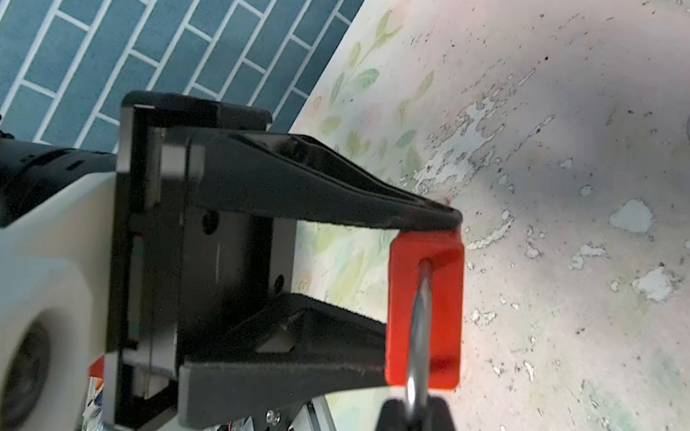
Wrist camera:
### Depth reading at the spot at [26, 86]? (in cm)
60.2

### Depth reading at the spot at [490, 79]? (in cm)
34.9

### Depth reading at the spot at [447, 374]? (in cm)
12.6

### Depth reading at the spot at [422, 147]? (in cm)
39.5

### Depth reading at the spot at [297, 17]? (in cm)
65.2

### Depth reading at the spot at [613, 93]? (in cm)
25.4

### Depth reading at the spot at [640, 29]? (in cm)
25.0

